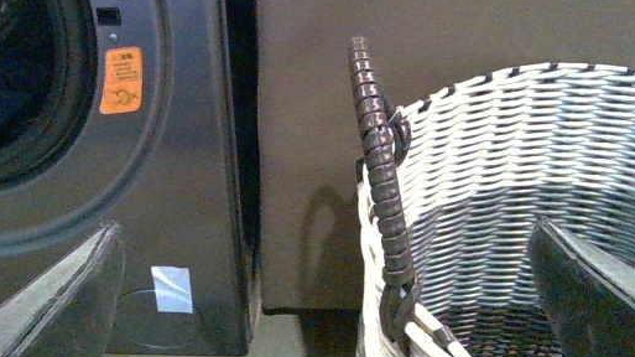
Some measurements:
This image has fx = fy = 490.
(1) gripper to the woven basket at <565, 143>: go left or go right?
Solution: The woven basket at <565, 143>? right.
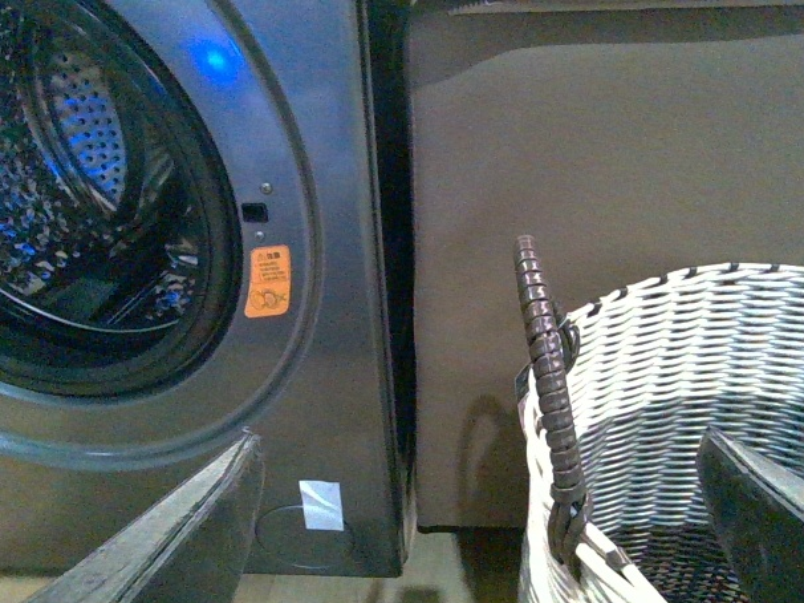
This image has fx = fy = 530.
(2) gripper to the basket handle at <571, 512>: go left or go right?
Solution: The basket handle at <571, 512>? right.
